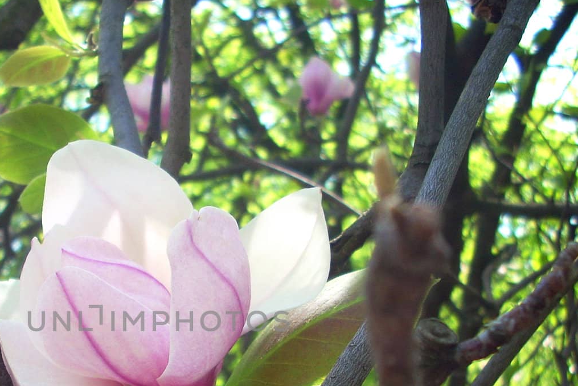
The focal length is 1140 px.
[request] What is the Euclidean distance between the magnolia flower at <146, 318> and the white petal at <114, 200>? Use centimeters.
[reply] 7.3 centimetres
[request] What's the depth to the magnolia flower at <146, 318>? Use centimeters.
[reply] 42.9 centimetres
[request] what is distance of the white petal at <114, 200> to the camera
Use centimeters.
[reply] 48.1 centimetres
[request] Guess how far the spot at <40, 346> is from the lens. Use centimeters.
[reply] 43.7 centimetres
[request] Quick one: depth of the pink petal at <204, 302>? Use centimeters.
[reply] 41.6 centimetres
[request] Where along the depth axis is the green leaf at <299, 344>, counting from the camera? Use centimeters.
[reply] 45.2 centimetres
